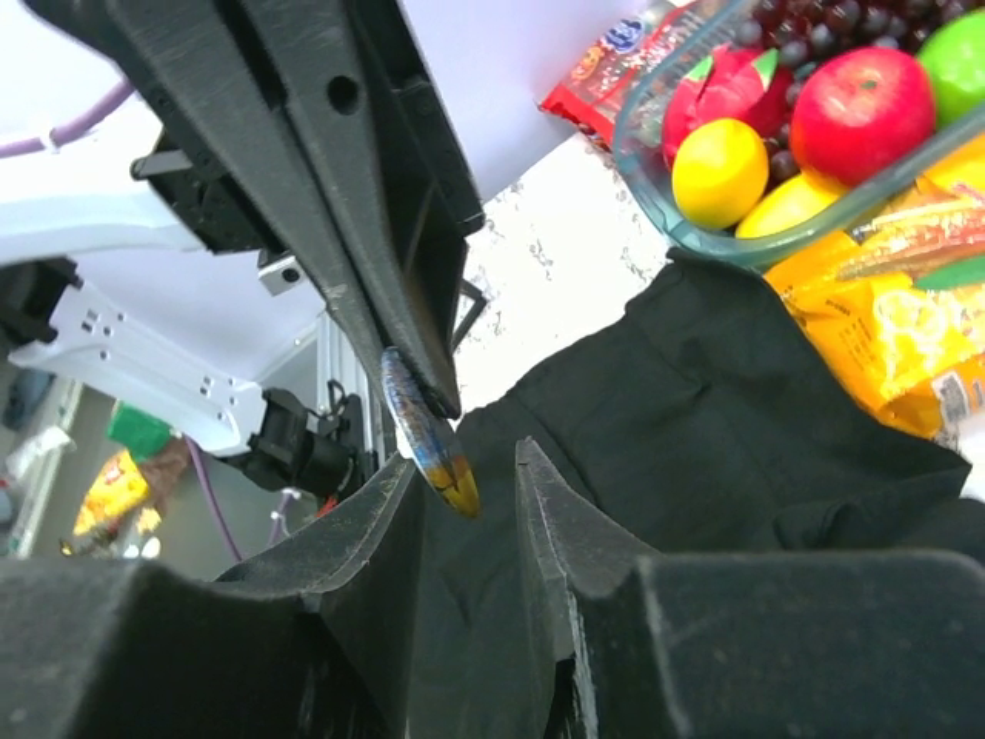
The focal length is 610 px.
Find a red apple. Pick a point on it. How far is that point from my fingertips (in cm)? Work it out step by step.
Where the fingertips would meet: pixel (472, 452), depth ≈ 14.9 cm
Red apple: pixel (864, 111), depth ≈ 33.9 cm
Forward = object depth - fingertip depth = 33.9 - 14.9 = 19.0 cm
Right of the fingertips ≈ 21.5 cm
Down from the fingertips ≈ -16.8 cm
Total distance = sqrt(forward^2 + right^2 + down^2) = sqrt(19.0^2 + 21.5^2 + (-16.8)^2) = 33.2 cm
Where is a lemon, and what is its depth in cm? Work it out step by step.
Position in the image: (719, 176)
Edge pixels: (697, 128), (742, 218)
Size in the image = sqrt((742 - 697)^2 + (218 - 128)^2) = 101 px
Actual size ≈ 7.1 cm
Depth = focal length * actual size / size in the image = 610 * 7.1 / 101 = 42.9 cm
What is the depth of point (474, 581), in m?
0.498
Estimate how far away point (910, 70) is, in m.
0.333
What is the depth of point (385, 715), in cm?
9.0
